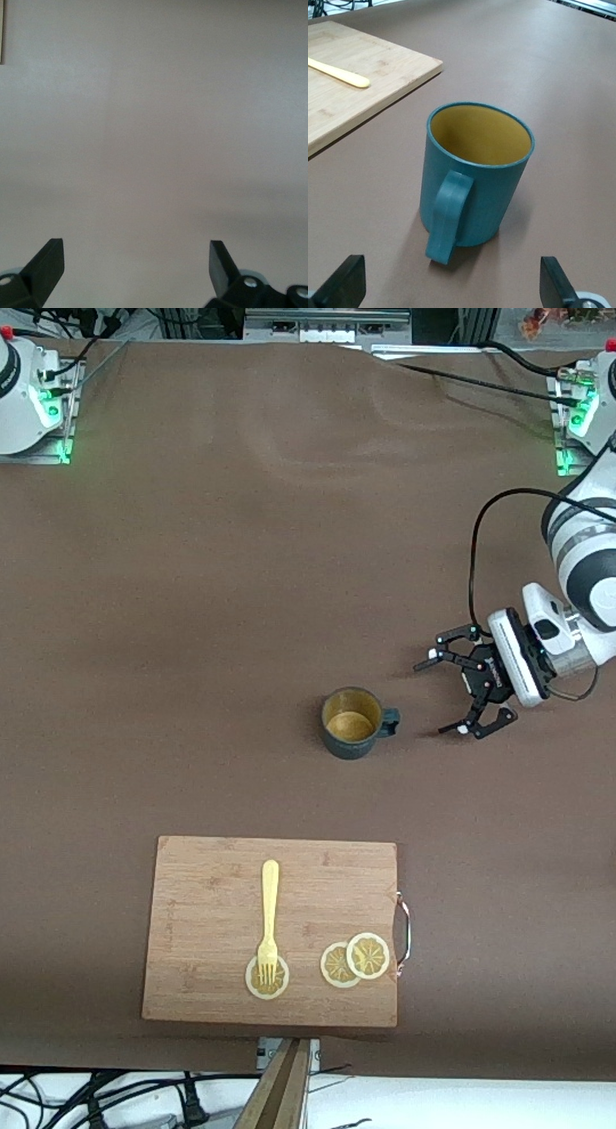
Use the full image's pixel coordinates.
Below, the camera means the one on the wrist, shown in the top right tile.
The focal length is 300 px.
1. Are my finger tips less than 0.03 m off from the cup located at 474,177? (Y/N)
N
